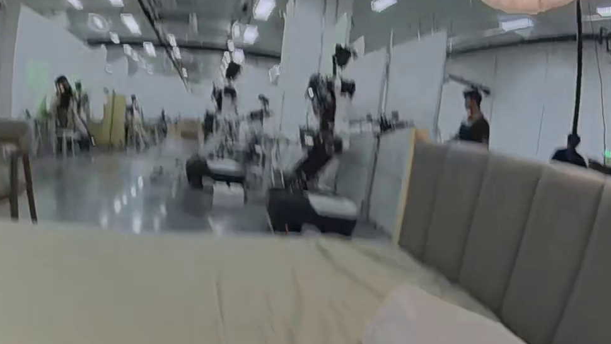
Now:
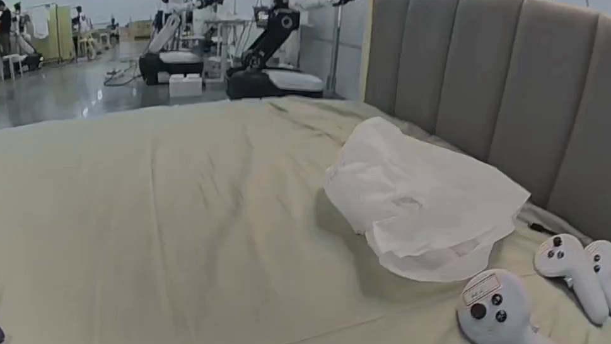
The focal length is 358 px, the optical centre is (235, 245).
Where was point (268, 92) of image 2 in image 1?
[309, 219]
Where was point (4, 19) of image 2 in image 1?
[64, 96]
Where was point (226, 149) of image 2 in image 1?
[280, 292]
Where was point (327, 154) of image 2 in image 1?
[364, 305]
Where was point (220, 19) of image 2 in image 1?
[266, 133]
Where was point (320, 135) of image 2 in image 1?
[359, 284]
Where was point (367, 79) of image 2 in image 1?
[402, 224]
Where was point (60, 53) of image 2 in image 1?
[111, 139]
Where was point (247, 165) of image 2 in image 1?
[299, 311]
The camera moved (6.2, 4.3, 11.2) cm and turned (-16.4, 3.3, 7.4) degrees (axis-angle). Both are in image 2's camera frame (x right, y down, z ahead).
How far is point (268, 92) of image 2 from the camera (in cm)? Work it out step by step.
Same point in image 1: (309, 219)
Lens distortion: too large to triangulate
Depth by eye ≈ 232.0 cm
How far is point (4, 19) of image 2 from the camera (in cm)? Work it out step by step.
Same point in image 1: (64, 96)
Lens distortion: too large to triangulate
Depth by eye ≈ 486.4 cm
